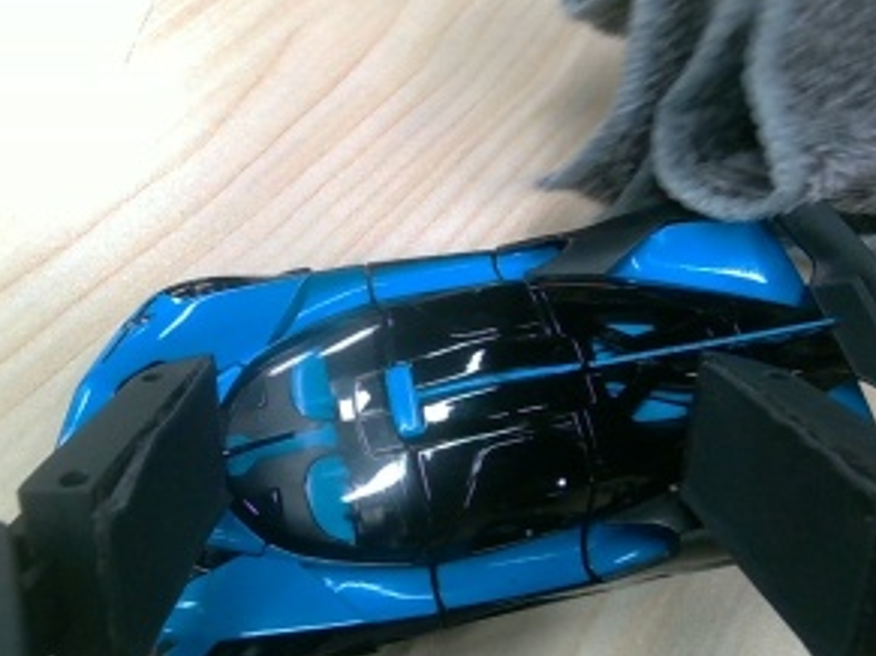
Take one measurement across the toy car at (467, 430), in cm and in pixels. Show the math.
Physical span ≈ 6.3 cm
Endpoints: (429, 260), (507, 609)
Span in the image = √((507 − 429)² + (609 − 260)²) = 358 px
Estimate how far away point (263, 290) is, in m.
0.12
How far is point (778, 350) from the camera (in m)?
0.11
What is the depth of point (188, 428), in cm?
8.0
